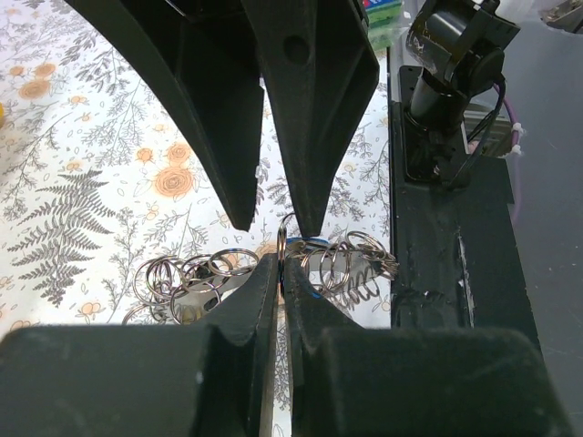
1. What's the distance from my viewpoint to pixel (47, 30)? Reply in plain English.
Approximately 54.4 centimetres.
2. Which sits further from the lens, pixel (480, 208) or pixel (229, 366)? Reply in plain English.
Looks like pixel (480, 208).
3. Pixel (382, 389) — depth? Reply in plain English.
I'd estimate 3.0 centimetres.
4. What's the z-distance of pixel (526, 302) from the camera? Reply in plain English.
I'd estimate 31.9 centimetres.
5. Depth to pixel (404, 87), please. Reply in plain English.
Roughly 46.4 centimetres.
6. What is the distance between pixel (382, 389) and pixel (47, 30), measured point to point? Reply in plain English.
It comes to 70.6 centimetres.
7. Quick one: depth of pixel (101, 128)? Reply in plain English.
Pixel (101, 128) sits about 43.4 centimetres away.
